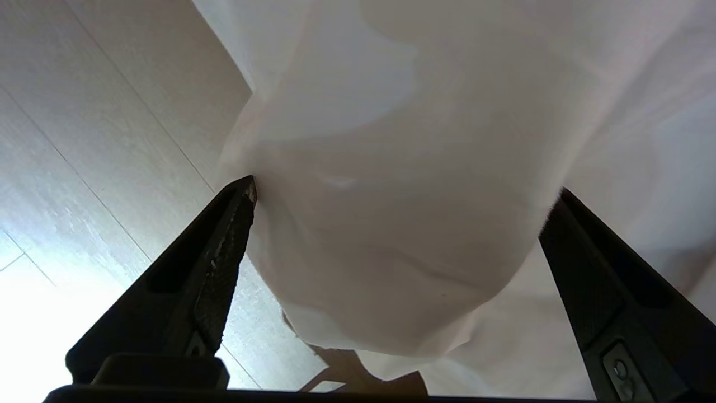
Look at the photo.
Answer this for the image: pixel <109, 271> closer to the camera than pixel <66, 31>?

no

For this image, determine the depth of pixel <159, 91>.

27.9 inches

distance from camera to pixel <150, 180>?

29.6 inches

